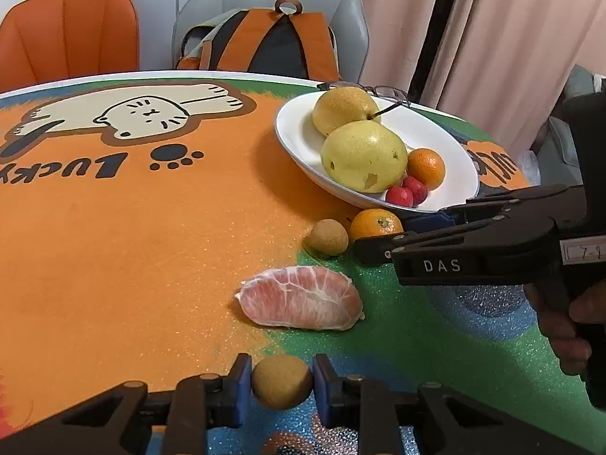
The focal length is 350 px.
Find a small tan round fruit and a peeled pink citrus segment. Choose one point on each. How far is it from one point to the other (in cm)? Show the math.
Small tan round fruit: pixel (281, 382), depth ~ 14.1 cm
Peeled pink citrus segment: pixel (301, 298), depth ~ 21.2 cm
Offset across the image ~ 3.4 cm
Depth offset = 21.2 - 14.1 = 7.1 cm
Straight-line distance = sqrt(offset across the image**2 + depth offset**2) = sqrt(3.4**2 + 7.1**2) = 7.9 cm
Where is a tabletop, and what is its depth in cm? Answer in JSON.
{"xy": [110, 258], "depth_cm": 23.3}
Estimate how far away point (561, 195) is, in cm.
14.7
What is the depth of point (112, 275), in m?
0.22
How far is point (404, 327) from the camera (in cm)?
22.8
